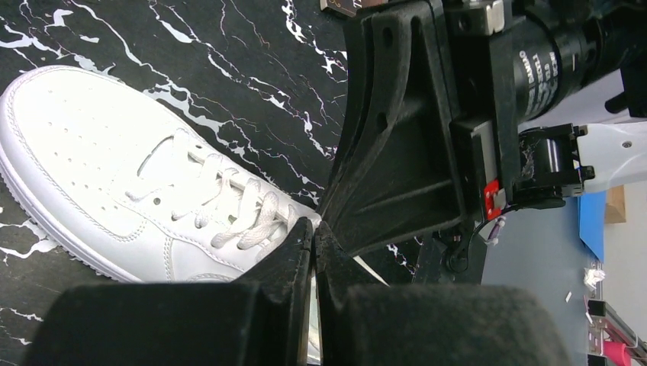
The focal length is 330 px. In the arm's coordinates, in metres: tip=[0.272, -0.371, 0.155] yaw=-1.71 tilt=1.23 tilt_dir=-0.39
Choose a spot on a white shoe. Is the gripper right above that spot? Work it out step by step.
White shoe: at (99, 168)
Going straight down, the gripper lands at: (271, 234)
Gap right in the image ≈ -0.083 m
Gap up in the image ≈ 0.033 m
Image right, in the arm's axes = (cos(yaw), sin(yaw)) = (cos(-1.71), sin(-1.71)) = (-0.139, -0.990)
Image up, in the arm's axes = (-sin(yaw), cos(yaw)) = (0.990, -0.139)
Move = gap right × image right + gap up × image up = -0.083 × (-0.139, -0.990) + 0.033 × (0.990, -0.139) = (0.044, 0.078) m
Goal = tip + move = (0.272, -0.371) + (0.044, 0.078) = (0.316, -0.293) m
Length of the move = √(0.044² + 0.078²) = 0.090 m
Lined up (within 0.02 m)? 0.090 ≥ 0.02, so no
